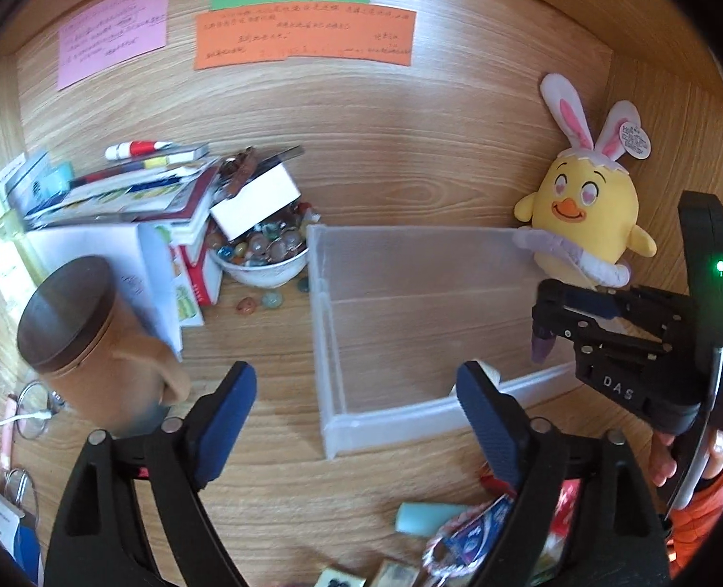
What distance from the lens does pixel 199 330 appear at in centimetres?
24.2

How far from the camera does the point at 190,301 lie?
0.753 ft

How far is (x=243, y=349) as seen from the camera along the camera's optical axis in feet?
0.77

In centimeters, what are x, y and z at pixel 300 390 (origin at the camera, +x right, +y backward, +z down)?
(-4.7, -21.5, 7.5)

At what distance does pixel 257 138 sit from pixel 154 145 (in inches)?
4.24

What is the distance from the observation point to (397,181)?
1.050 feet

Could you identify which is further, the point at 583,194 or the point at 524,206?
the point at 524,206

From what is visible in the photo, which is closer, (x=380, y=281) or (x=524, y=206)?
(x=380, y=281)

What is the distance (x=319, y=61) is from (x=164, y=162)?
169 mm

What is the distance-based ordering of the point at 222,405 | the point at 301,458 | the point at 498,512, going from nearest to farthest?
1. the point at 222,405
2. the point at 498,512
3. the point at 301,458

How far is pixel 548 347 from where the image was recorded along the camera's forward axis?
19.6 centimetres

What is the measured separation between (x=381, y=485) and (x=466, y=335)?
156 mm

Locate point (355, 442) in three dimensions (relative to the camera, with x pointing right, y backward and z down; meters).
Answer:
(-0.003, -0.166, 0.093)

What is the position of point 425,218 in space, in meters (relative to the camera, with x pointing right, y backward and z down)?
(0.082, -0.362, -0.097)

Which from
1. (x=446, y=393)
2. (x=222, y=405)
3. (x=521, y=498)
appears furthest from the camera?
(x=446, y=393)

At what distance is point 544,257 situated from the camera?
283mm

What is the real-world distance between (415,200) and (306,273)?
0.522ft

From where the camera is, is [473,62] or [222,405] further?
[473,62]

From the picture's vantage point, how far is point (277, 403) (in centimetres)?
20.4

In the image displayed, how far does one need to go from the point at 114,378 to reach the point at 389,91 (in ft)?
1.09

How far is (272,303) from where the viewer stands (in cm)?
26.7

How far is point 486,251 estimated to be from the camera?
27.9 centimetres

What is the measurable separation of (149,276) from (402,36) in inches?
11.93
